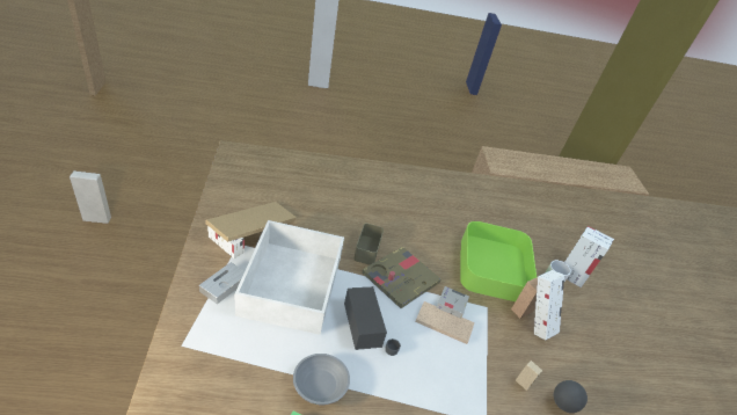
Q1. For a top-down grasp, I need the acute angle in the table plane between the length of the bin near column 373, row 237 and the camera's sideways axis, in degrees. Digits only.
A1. 78

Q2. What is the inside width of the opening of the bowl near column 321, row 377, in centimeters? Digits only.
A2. 10.4

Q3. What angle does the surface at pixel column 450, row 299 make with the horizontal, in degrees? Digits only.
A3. 9

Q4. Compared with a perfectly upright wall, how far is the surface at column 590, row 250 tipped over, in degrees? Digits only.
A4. 0

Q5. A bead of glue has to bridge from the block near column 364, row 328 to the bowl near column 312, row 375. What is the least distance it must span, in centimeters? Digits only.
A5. 5.9

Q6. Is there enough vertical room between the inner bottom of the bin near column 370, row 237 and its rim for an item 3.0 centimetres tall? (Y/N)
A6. Y

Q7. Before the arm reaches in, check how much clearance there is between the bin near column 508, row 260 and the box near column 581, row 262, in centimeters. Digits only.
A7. 9.1

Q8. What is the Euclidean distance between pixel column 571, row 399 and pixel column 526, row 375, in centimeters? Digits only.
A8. 9.8

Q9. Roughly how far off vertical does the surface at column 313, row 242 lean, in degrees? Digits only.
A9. 0

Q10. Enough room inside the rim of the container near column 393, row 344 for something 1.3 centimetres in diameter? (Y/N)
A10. Y

